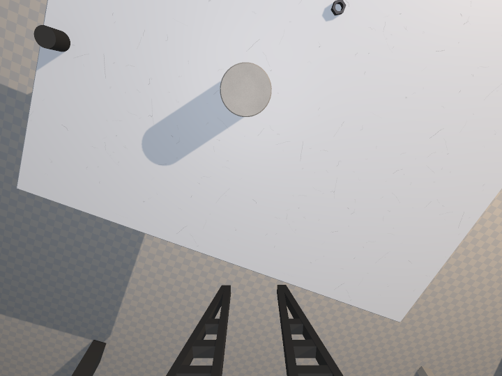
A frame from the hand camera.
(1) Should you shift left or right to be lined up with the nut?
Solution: right
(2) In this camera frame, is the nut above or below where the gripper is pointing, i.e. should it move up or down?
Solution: up
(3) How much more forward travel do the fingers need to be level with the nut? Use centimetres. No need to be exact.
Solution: 24
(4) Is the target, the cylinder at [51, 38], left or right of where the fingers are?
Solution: left
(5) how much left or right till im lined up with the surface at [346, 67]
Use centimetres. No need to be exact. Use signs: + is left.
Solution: -11
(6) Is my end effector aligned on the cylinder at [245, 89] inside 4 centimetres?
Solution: nope
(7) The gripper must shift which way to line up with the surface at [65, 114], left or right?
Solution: left
